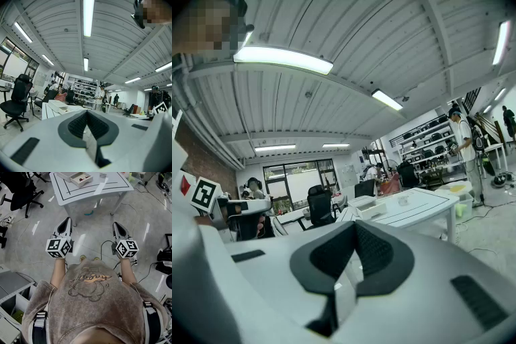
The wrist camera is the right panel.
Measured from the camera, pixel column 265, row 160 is 12.5 feet away.
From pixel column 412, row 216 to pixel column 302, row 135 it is 10.8 feet.
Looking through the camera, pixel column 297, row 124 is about 8.5 feet away.
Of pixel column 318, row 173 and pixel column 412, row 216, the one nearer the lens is pixel column 412, row 216.
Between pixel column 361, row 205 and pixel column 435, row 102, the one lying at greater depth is pixel column 435, row 102.
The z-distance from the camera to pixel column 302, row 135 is 9.6 feet.
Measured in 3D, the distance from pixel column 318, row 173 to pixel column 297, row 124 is 8.9 feet.
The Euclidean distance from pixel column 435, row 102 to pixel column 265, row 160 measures 22.6 feet.
